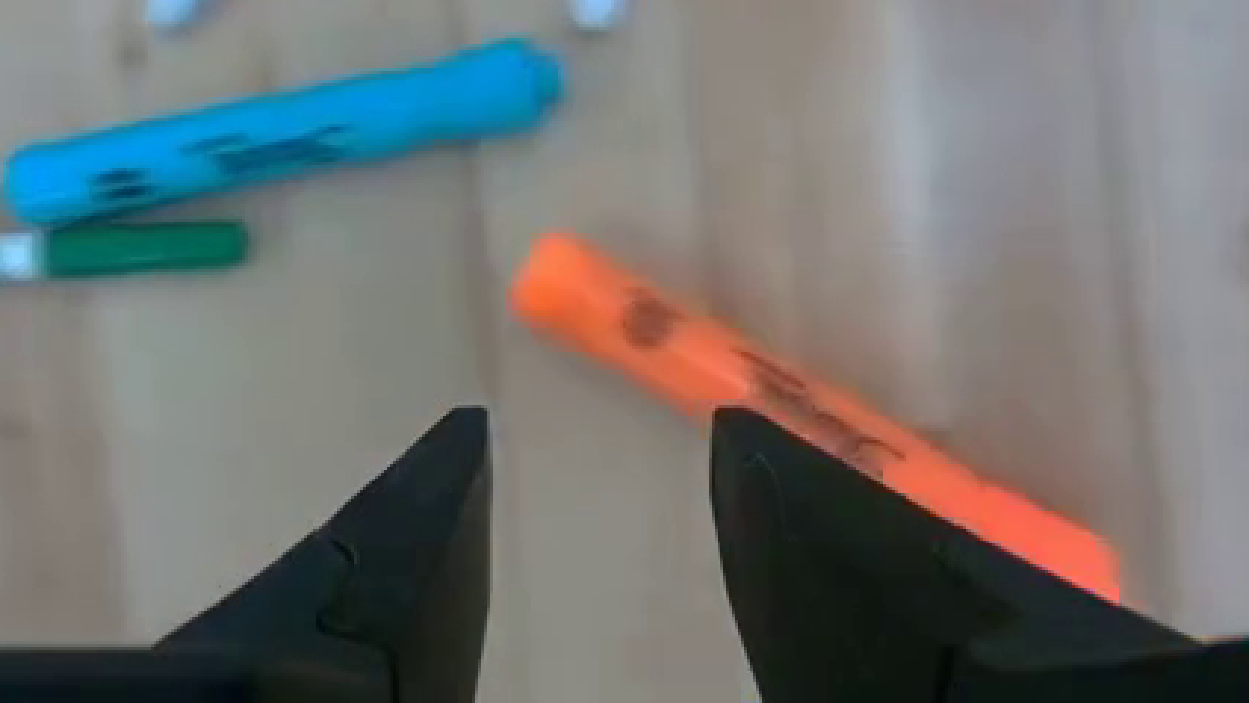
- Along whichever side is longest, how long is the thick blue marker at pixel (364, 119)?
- About 12.1 cm.
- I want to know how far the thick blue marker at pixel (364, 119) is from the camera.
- About 19.0 cm.
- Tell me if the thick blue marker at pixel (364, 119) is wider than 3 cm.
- No.
